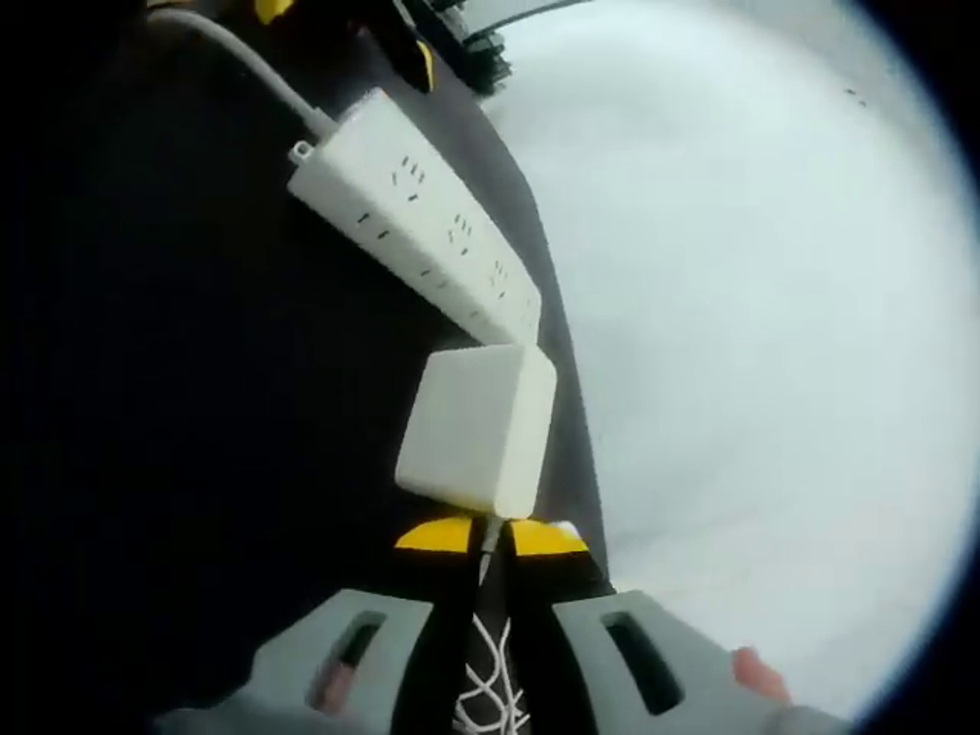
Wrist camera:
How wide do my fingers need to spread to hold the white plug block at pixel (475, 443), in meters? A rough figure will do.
That'd be about 0.06 meters.
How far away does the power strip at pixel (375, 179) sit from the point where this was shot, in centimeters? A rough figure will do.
Looks like 11 centimeters.
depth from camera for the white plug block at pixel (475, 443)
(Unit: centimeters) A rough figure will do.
Roughly 12 centimeters from the viewpoint.
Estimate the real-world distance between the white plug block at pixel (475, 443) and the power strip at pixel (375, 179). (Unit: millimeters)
About 113 millimeters.
